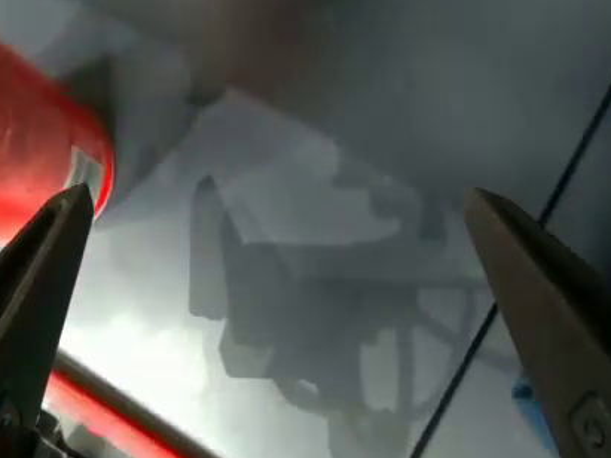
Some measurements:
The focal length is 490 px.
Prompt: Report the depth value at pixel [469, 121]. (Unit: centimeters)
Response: 24.2 cm.

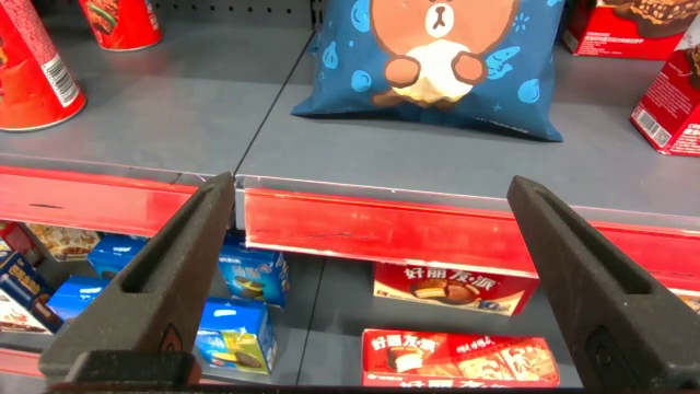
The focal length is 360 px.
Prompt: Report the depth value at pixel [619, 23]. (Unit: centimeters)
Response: 37.8 cm.

